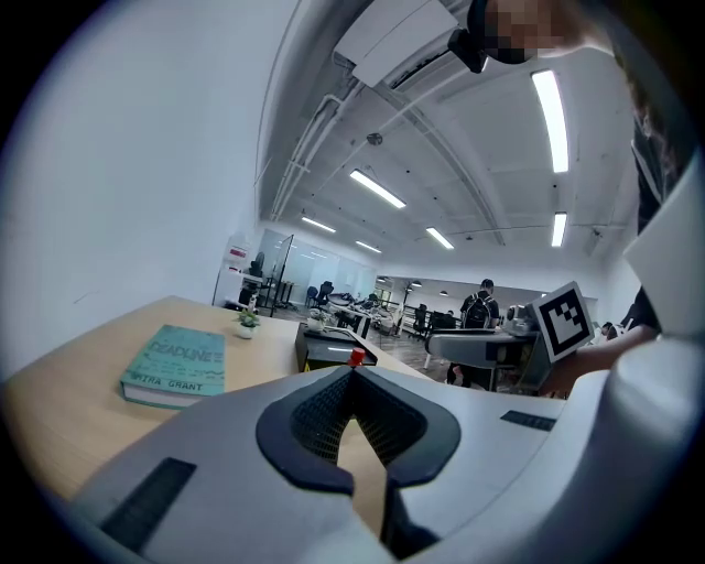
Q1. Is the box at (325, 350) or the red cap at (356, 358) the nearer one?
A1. The red cap.

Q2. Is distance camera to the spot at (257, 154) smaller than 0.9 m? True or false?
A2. False.

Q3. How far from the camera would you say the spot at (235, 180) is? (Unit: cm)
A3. 116.6 cm.

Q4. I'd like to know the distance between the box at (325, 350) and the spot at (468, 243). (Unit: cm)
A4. 576.1 cm.

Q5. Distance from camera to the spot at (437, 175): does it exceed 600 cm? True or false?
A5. False.

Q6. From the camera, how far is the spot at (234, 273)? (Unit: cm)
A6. 182.6 cm.

